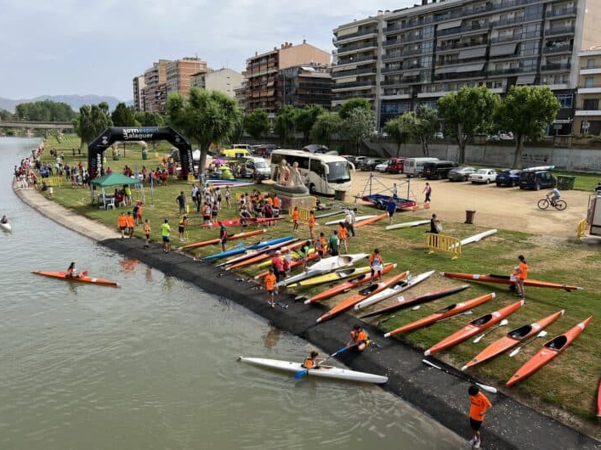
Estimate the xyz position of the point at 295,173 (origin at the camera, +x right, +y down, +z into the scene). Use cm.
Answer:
(-33, -330, 3033)

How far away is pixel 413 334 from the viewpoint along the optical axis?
45.4 feet

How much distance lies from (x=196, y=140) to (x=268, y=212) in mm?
23207

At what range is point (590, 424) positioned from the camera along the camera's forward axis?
9901mm

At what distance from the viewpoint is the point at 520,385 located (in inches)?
443

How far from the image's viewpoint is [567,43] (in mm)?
65716

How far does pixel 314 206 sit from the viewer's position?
3036 cm

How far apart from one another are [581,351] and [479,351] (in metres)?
2.67

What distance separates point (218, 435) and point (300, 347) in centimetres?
426

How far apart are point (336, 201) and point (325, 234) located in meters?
9.63

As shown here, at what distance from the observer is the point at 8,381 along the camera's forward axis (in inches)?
501

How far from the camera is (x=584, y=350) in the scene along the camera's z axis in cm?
1258

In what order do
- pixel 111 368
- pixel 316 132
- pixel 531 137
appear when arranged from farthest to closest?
pixel 316 132 > pixel 531 137 > pixel 111 368

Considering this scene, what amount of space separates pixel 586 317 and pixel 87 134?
7323 cm

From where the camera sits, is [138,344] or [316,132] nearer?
[138,344]

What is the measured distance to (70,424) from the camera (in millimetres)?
11091

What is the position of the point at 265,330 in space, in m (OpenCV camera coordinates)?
(-1.14, 3.46, 15.45)

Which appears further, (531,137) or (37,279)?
(531,137)

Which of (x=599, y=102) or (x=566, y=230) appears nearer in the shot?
(x=566, y=230)

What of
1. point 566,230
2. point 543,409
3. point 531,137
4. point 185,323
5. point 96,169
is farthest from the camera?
point 531,137

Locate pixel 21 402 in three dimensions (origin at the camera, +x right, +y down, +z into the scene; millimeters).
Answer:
(-7022, 4462, 11905)

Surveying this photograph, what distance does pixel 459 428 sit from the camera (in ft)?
34.1

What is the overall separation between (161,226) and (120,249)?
3670mm
